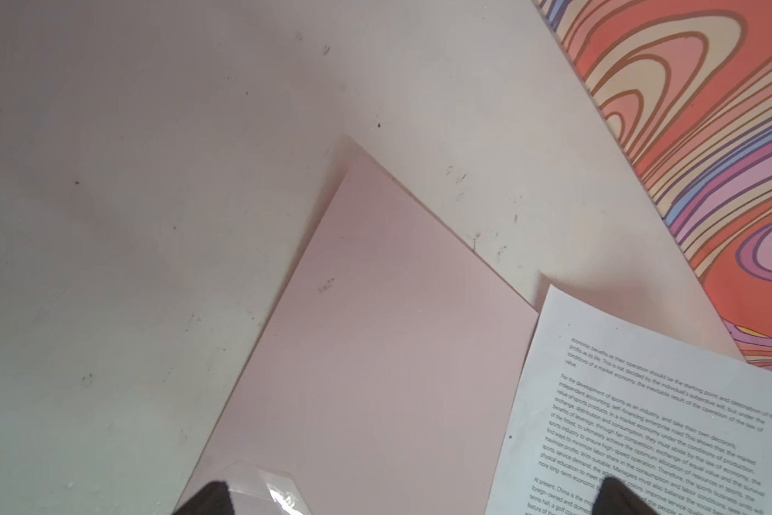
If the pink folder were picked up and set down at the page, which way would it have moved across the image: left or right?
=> right
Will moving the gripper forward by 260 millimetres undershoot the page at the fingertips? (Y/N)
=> N.
